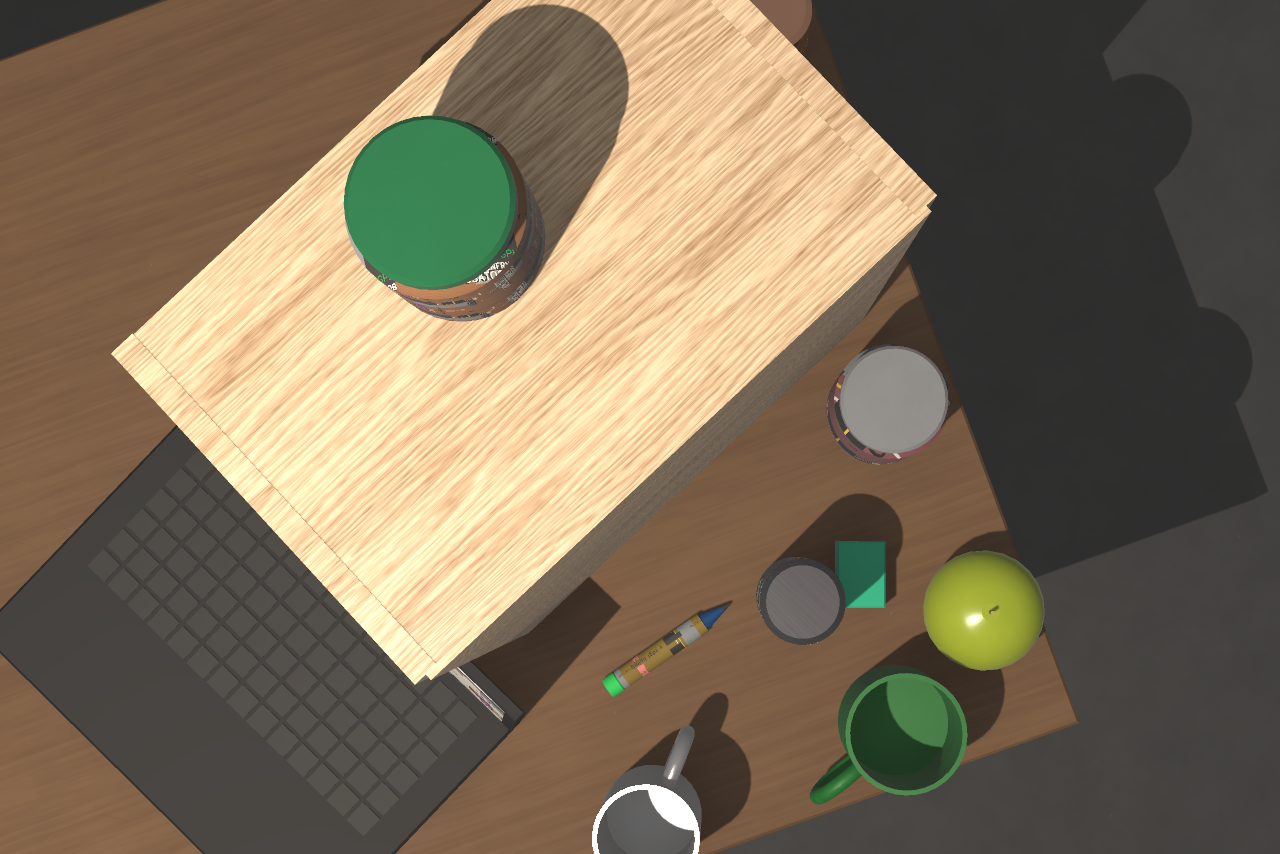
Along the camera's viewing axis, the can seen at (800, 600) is 1.28 m out.
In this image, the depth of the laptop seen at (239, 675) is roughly 1.42 m.
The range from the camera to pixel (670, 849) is 1.41 m.
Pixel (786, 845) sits 2.14 m from the camera.
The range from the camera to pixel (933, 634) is 1.36 m.
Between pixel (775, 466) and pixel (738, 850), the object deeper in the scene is pixel (738, 850).
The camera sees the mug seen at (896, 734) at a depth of 1.40 m.
